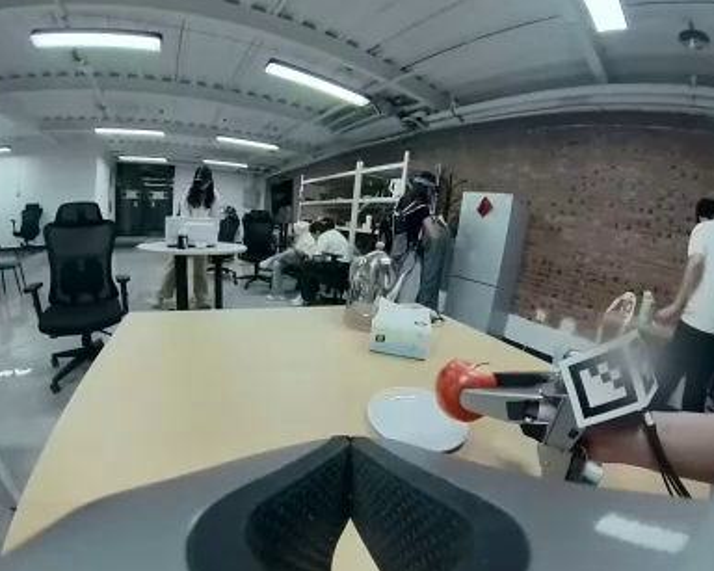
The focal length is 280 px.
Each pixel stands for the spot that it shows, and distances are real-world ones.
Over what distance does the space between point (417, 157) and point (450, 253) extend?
5.502ft

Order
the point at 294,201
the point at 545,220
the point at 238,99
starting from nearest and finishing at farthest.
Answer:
the point at 545,220
the point at 238,99
the point at 294,201

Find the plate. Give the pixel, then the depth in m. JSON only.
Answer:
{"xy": [411, 421], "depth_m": 0.369}

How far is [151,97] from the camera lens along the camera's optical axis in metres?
3.08

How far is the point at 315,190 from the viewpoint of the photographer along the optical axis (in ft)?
16.27

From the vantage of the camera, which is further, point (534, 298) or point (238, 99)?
point (238, 99)

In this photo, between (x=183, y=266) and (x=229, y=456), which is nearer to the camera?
(x=229, y=456)

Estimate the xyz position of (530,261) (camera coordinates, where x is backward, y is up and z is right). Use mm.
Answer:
(-2605, 265, 1763)

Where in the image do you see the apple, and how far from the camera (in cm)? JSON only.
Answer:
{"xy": [458, 389], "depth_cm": 30.6}

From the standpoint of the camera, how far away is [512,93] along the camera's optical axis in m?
2.62

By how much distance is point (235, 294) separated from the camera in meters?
3.40

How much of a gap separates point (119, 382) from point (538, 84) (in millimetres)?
3725

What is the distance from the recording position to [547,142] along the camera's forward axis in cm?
236.2

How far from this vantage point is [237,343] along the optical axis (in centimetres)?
56.7

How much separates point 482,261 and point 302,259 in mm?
1980

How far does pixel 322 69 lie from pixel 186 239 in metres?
2.38

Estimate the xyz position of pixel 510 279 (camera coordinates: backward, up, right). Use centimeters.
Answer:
(-257.3, 7.0, 150.6)

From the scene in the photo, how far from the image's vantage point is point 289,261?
3344mm

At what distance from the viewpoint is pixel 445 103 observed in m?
3.05
